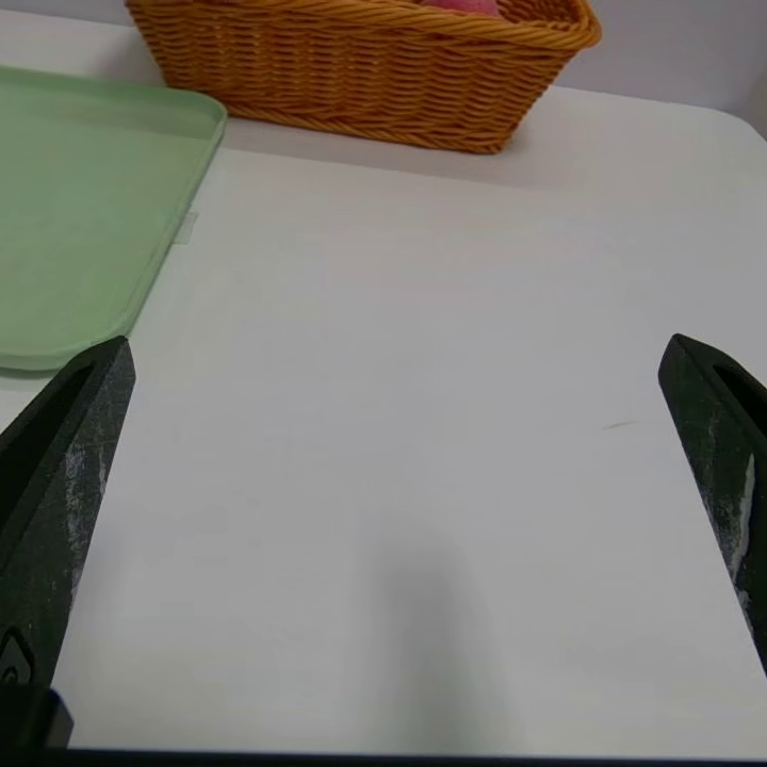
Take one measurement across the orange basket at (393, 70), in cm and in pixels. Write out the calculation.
True size ≈ 23.9 cm
Edge pixels: (164, 76), (554, 76)
Size in the image = 554 − 164 = 390 px
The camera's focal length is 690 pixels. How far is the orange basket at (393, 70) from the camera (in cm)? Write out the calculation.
Depth = focal length × true size ÷ size in the image = 690 × 23.9 ÷ 390 = 42.3 cm
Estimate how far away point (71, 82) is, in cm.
44.0
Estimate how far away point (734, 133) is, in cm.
54.2
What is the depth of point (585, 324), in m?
0.324
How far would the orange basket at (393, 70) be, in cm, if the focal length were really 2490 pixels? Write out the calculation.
Depth = focal length × true size ÷ size in the image = 2490 × 23.9 ÷ 390 = 152.6 cm
